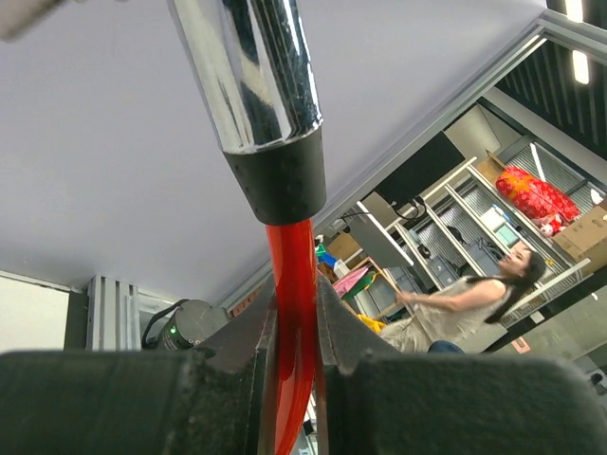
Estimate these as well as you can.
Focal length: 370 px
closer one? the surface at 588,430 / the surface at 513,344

The surface at 588,430

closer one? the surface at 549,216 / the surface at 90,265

The surface at 90,265

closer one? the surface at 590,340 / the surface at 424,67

The surface at 424,67

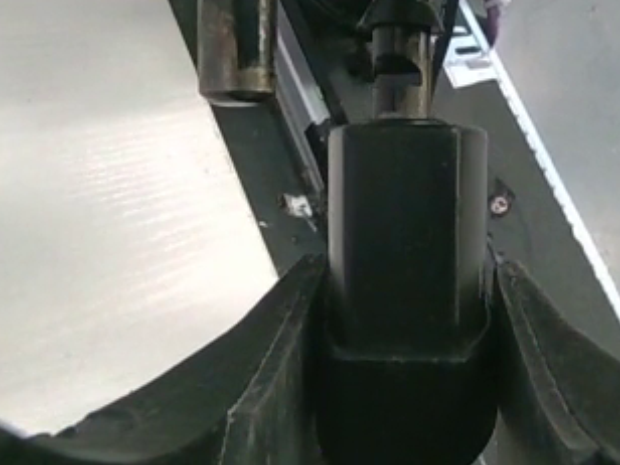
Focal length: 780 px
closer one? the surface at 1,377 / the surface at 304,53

The surface at 1,377

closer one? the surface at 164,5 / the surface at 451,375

The surface at 451,375

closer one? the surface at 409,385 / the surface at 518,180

The surface at 409,385

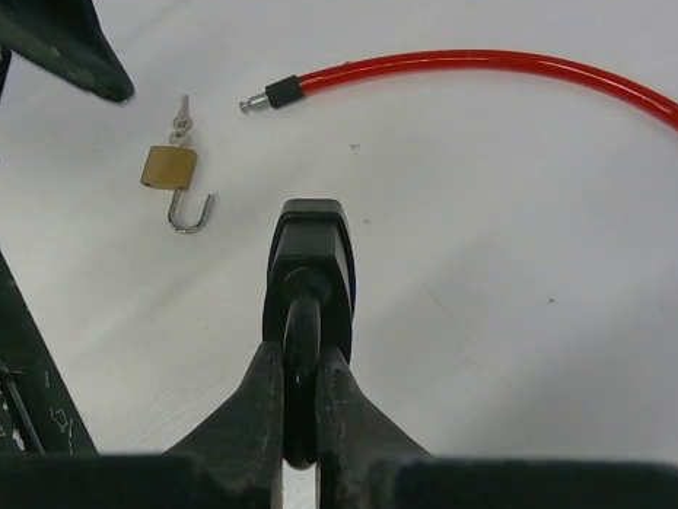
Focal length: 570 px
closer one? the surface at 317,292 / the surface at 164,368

The surface at 317,292

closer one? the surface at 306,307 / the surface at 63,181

The surface at 306,307

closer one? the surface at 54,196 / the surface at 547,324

The surface at 547,324

